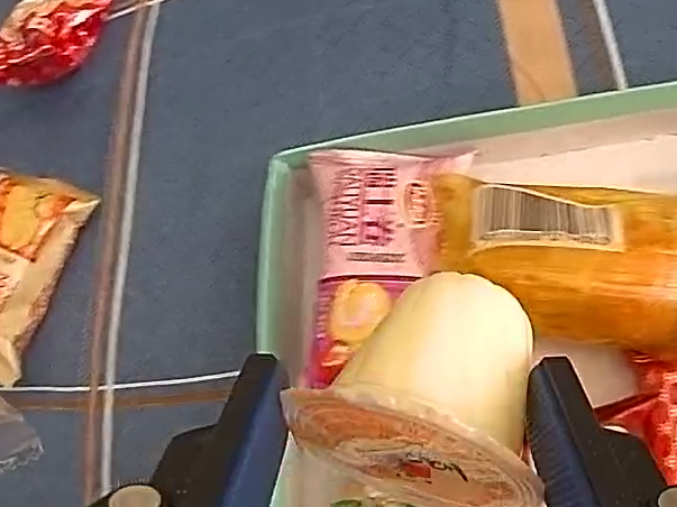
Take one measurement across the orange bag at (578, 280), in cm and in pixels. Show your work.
Real span ≈ 4.8 cm
Opposite edges: (573, 338), (587, 188)
Span in pixels = √((587 - 573)² + (338 - 188)²) = 151 px
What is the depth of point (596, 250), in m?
0.20
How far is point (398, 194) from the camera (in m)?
0.24
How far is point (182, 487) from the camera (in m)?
0.08
